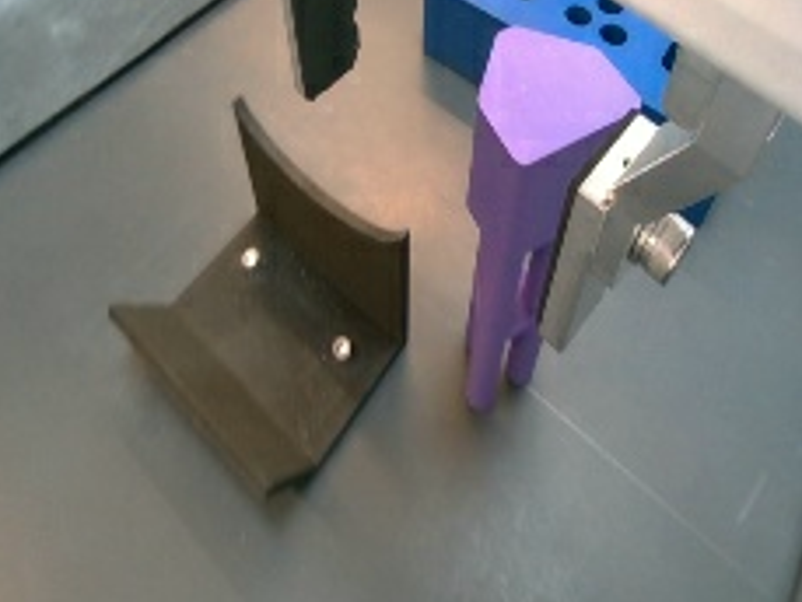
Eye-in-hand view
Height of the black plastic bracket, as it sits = 6.3cm
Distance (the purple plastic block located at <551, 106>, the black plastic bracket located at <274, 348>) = 18.9cm
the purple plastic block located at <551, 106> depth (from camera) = 18.7cm
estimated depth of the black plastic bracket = 30.9cm
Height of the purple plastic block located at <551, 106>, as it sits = 15.0cm
